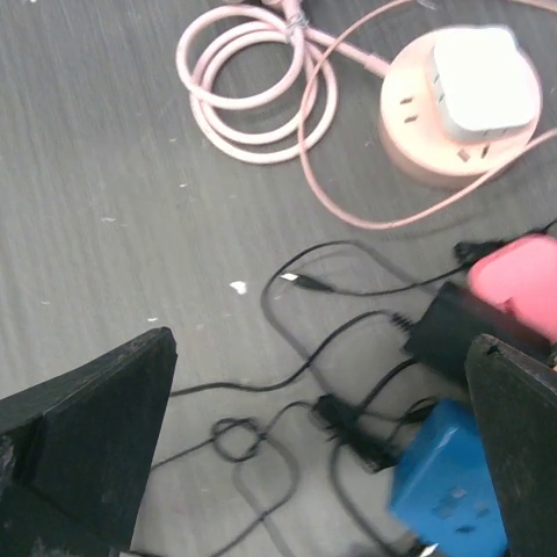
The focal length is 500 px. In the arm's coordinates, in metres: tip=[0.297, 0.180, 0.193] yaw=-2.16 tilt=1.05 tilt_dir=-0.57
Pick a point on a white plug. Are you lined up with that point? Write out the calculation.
White plug: pixel (479, 70)
Going straight down, the gripper lands at: (330, 360)
Error right in the picture ≈ 0.089 m
Error up in the picture ≈ 0.167 m
Picture right, in the arm's axes = (cos(yaw), sin(yaw)) = (cos(-2.16), sin(-2.16)) = (-0.556, -0.831)
Picture up, in the arm's axes = (-sin(yaw), cos(yaw)) = (0.831, -0.556)
Move = error right · picture right + error up · picture up = 0.089 · (-0.556, -0.831) + 0.167 · (0.831, -0.556) = (0.089, -0.167) m
New position = tip + move = (0.297, 0.180) + (0.089, -0.167) = (0.386, 0.013) m
Length of the move = √(0.089² + (-0.167)²) = 0.189 m
Lined up (within 0.02 m)? 0.189 ≥ 0.02, so no
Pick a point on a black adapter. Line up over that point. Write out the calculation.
Black adapter: pixel (462, 318)
Going straight down, the gripper lands at: (330, 360)
Error right in the picture ≈ 0.073 m
Error up in the picture ≈ 0.021 m
Picture right, in the arm's axes = (cos(yaw), sin(yaw)) = (cos(-2.16), sin(-2.16)) = (-0.556, -0.831)
Picture up, in the arm's axes = (-sin(yaw), cos(yaw)) = (0.831, -0.556)
Move = error right · picture right + error up · picture up = 0.073 · (-0.556, -0.831) + 0.021 · (0.831, -0.556) = (-0.023, -0.072) m
New position = tip + move = (0.297, 0.180) + (-0.023, -0.072) = (0.274, 0.108) m
Length of the move = √((-0.023)² + (-0.072)²) = 0.076 m
Already lined up (within 0.02 m)? 0.076 ≥ 0.02, so no
